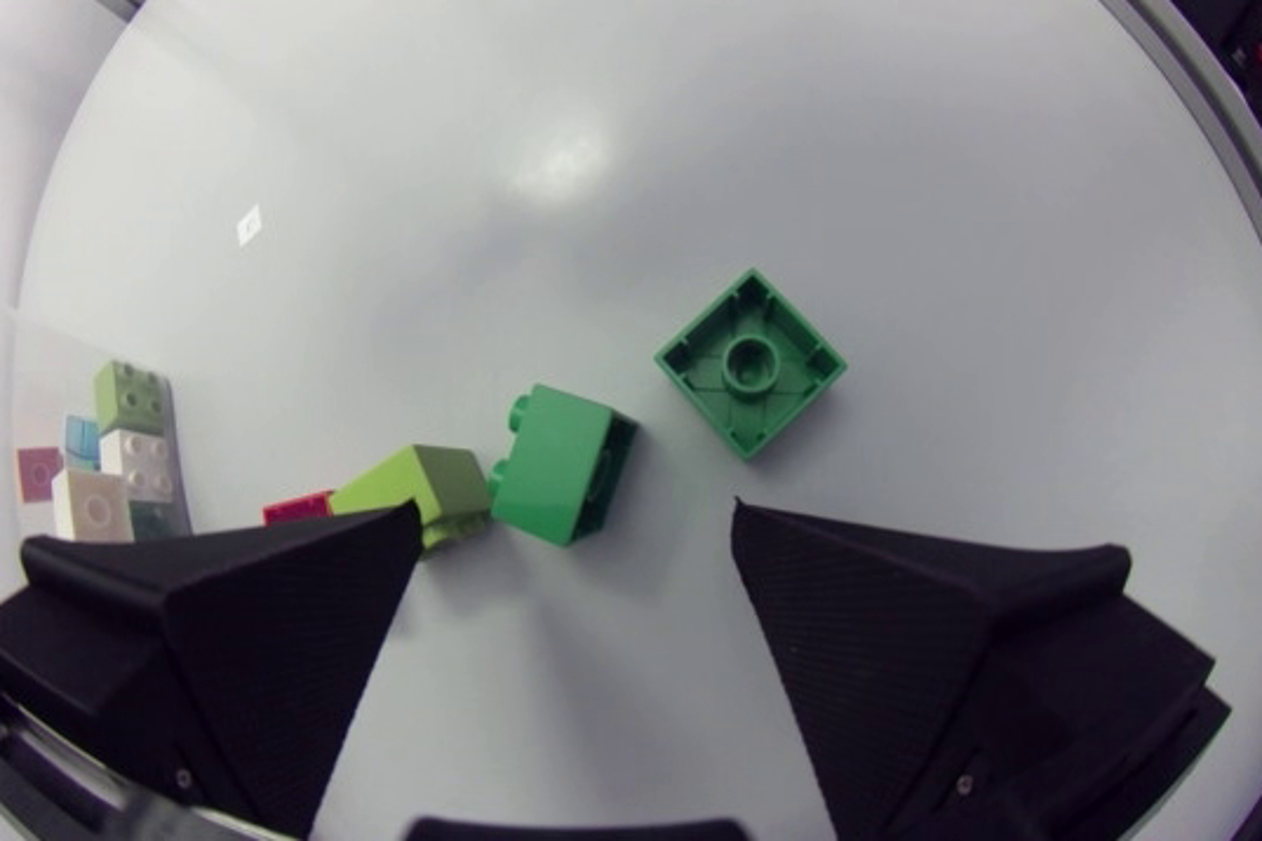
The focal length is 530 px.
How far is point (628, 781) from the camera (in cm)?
12.3
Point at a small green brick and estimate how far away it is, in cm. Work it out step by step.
Pixel: (553, 485)
Edge pixels: (534, 534), (581, 398)
Apparent size = sqrt((581 - 534)**2 + (534 - 398)**2) = 144 px
Actual size ~ 3.1 cm
Depth = focal length * actual size / apparent size = 530 * 3.1 / 144 = 11.4 cm
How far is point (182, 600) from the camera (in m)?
0.038
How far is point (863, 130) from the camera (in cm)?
13.5
